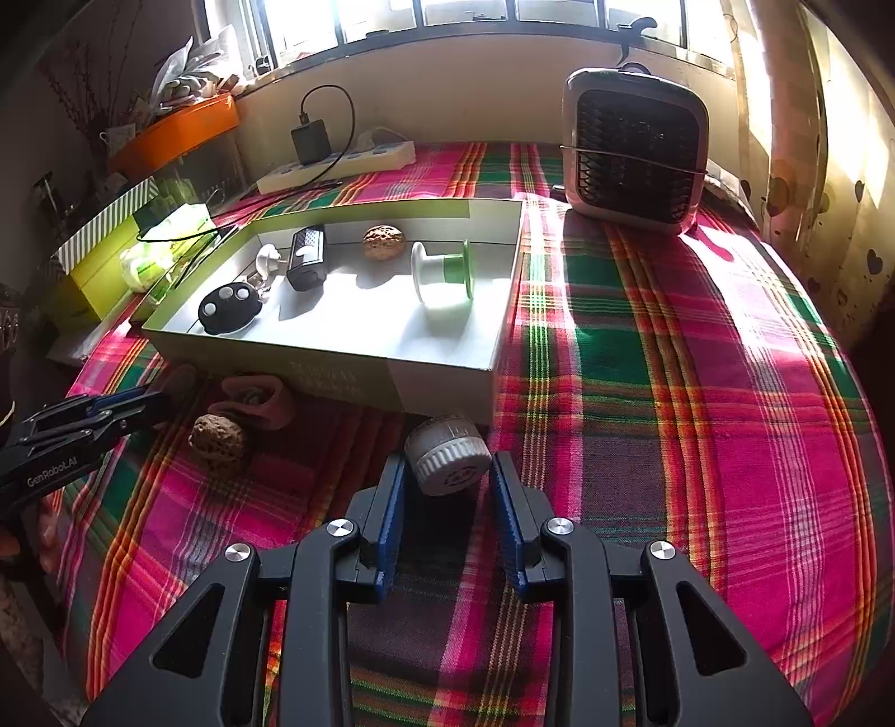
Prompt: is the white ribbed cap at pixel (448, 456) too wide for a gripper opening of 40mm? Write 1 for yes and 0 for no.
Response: 0

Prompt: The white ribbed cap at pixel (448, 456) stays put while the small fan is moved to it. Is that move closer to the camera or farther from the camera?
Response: Closer.

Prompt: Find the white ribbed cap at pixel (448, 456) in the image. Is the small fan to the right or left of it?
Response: Right.

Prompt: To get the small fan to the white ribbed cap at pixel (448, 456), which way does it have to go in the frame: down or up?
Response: Down.

